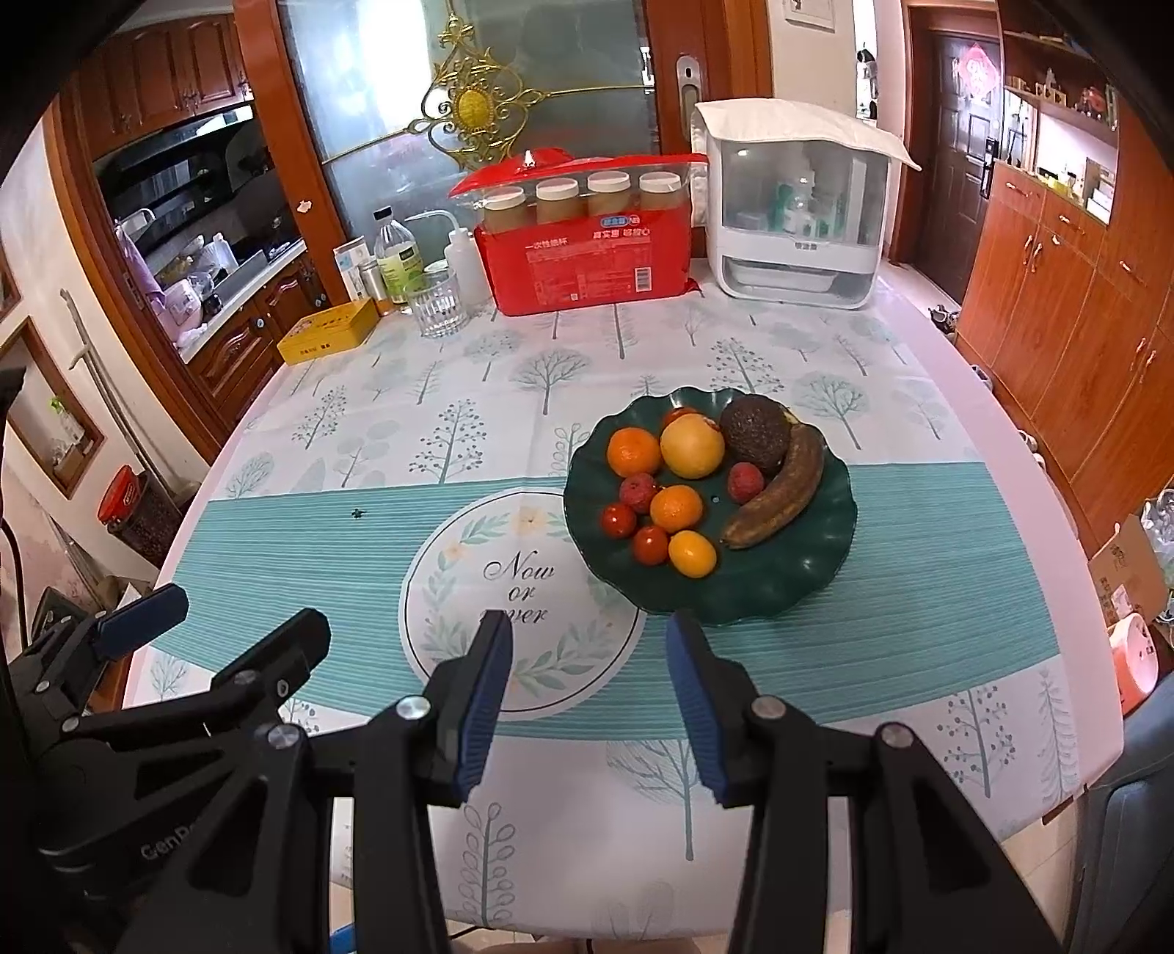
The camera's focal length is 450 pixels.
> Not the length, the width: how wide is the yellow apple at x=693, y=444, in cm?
Approximately 5.2 cm.
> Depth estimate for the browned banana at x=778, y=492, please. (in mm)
The camera is 325 mm from the browned banana at x=778, y=492.
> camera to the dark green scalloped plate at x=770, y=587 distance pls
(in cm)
The depth is 29.3 cm.
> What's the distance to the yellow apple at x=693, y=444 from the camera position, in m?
Looks like 0.350 m.
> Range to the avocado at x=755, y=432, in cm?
Roughly 34.4 cm from the viewpoint.
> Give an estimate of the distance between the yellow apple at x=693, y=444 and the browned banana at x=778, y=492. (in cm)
I'd say 7.8 cm.
